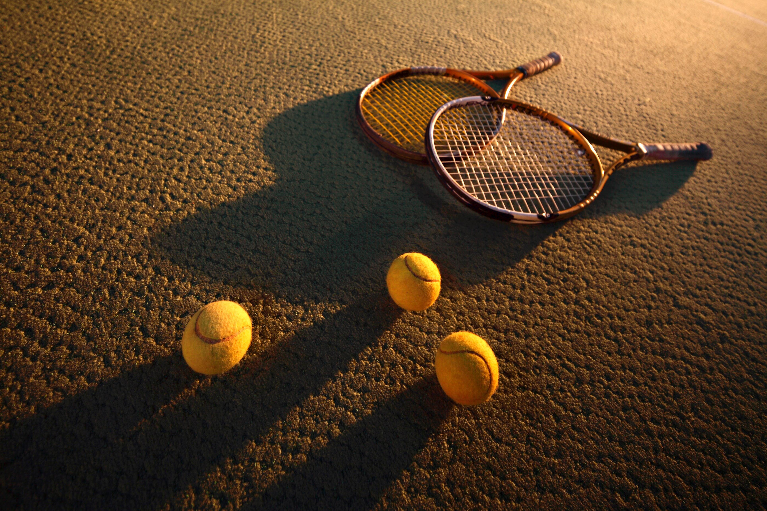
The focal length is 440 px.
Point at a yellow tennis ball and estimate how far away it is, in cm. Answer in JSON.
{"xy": [466, 368], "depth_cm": 39.2}
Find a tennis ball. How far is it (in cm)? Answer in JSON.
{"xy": [216, 337], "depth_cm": 38.4}
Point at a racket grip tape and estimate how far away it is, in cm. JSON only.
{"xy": [679, 151], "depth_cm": 65.2}
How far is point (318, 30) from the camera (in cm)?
75.0
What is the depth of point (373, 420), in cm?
40.8
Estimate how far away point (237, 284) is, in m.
0.463
